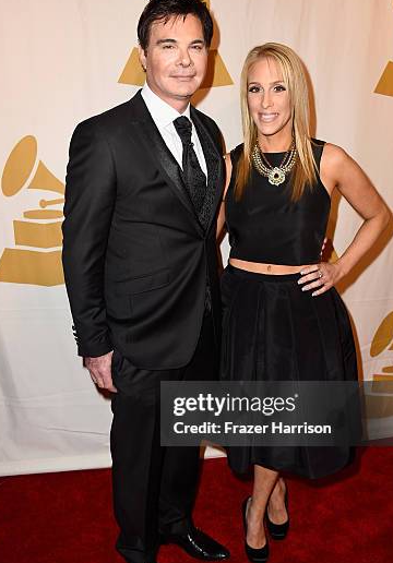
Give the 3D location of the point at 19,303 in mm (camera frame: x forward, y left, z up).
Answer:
(2708, 830, -105)

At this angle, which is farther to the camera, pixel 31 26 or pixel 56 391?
pixel 56 391

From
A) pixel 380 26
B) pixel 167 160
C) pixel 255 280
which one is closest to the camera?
pixel 167 160

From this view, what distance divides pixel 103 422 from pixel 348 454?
1339 millimetres

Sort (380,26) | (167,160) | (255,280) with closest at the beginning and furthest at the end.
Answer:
(167,160), (255,280), (380,26)

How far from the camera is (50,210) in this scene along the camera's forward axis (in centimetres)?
260

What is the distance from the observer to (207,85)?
2.57 metres

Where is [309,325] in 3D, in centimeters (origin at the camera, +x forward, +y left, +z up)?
(208, -41, -16)

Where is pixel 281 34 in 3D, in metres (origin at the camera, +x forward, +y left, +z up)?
(2.55, -0.37, 1.08)

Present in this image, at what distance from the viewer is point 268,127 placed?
2000mm

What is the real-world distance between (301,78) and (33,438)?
2.13 meters

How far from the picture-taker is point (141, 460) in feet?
6.77

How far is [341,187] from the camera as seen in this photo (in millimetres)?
2136

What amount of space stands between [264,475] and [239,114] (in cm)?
158

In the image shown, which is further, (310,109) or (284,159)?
(310,109)

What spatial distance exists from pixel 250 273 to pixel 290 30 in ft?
3.83

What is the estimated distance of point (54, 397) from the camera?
2878 millimetres

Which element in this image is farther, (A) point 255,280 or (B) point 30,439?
(B) point 30,439

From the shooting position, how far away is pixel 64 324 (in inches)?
109

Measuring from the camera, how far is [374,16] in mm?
2610

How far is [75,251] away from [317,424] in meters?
1.09

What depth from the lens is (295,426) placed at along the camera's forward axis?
6.92ft

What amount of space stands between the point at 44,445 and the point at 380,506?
5.50ft
